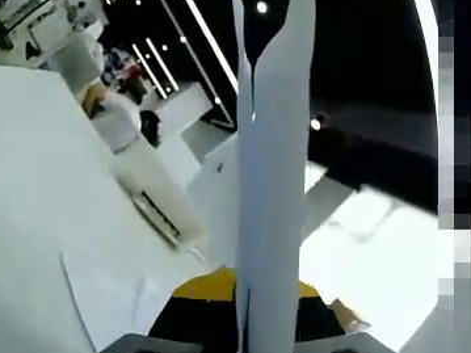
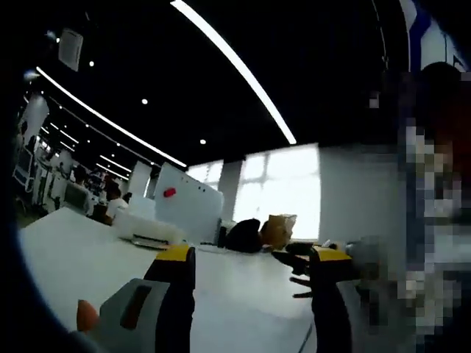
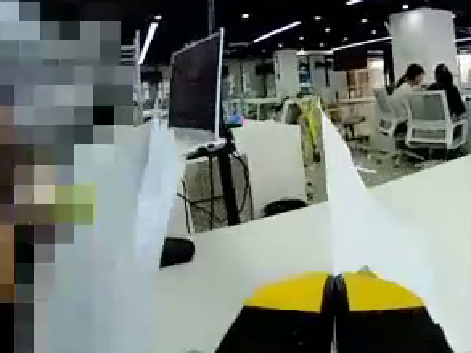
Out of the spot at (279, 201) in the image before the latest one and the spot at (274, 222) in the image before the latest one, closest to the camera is the spot at (274, 222) in the image before the latest one.
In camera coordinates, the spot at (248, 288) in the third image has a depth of 0.44 metres.
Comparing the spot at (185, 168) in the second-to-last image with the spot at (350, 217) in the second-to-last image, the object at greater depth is the spot at (185, 168) in the second-to-last image.
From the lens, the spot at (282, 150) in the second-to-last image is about 3.38 metres away.
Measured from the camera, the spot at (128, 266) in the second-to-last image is 0.31 metres away.
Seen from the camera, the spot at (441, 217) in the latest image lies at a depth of 0.52 metres.
